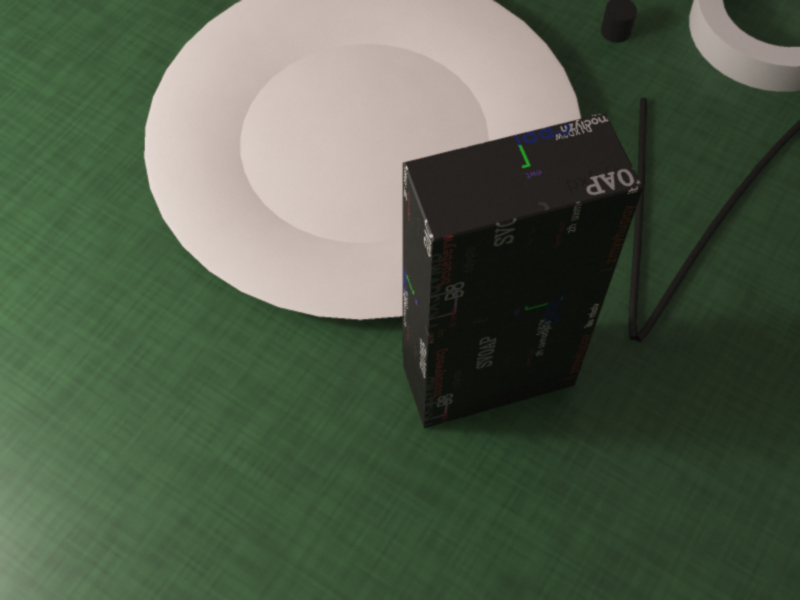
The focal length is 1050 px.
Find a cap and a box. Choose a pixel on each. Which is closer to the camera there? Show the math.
Cap: at (618, 20), depth ≈ 67.9 cm
Box: at (510, 263), depth ≈ 43.2 cm
Depths: 43.2 < 67.9
Closer to the camera: box
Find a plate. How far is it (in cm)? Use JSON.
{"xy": [332, 135], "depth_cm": 65.5}
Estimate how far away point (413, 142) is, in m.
0.65
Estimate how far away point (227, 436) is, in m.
0.56
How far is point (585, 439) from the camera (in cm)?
56.1
